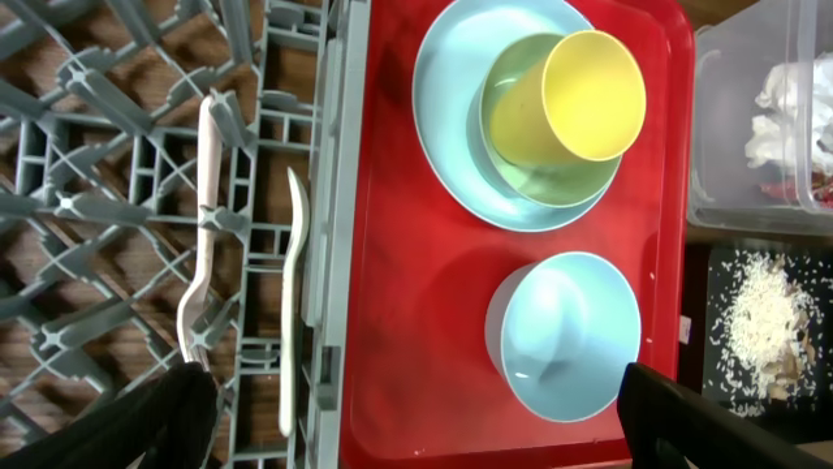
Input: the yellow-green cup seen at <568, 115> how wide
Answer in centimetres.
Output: 8.9 centimetres
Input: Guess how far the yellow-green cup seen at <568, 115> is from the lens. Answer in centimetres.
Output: 28.3 centimetres
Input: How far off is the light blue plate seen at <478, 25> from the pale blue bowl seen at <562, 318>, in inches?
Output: 9.3 inches
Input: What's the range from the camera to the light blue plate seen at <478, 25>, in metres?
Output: 0.314 metres
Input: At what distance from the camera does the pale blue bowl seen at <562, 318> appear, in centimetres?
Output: 34.0 centimetres
